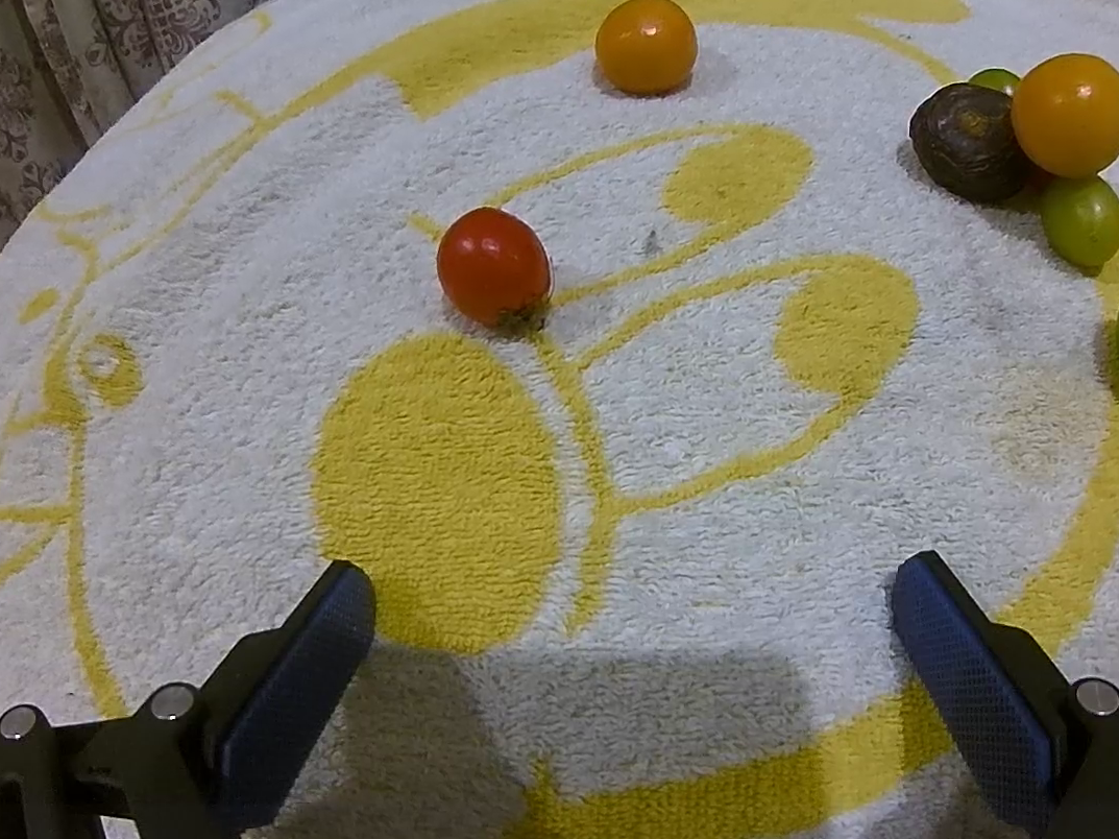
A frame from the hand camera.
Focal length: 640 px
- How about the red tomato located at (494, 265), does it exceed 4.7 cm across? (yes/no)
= No.
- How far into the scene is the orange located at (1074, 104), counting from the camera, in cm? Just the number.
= 13.0
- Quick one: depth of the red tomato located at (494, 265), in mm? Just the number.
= 135
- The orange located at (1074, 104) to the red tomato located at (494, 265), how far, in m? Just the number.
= 0.157
